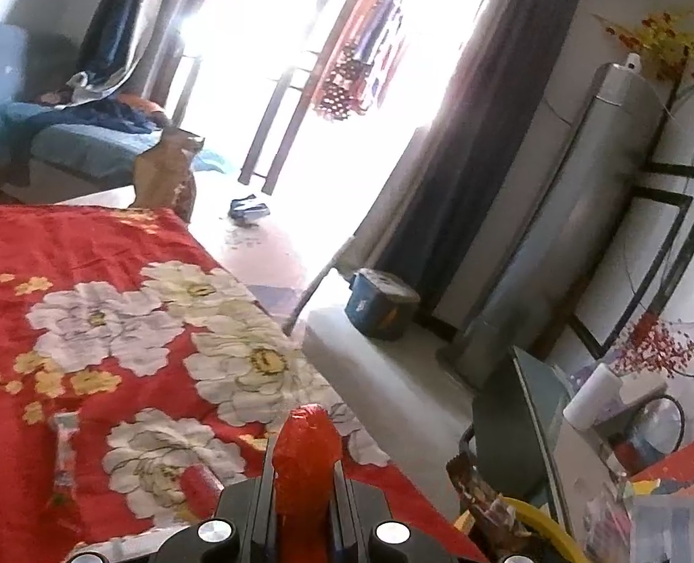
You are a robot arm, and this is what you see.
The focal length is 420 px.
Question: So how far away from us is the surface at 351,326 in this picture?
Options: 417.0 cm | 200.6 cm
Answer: 200.6 cm

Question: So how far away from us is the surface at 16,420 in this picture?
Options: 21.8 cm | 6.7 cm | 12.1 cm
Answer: 21.8 cm

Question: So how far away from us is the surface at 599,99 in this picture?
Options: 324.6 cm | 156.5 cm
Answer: 156.5 cm

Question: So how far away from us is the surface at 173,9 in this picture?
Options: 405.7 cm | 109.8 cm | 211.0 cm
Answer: 211.0 cm

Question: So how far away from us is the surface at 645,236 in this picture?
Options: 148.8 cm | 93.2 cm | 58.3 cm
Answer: 148.8 cm

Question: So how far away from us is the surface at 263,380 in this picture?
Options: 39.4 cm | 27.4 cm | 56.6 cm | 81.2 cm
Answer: 39.4 cm

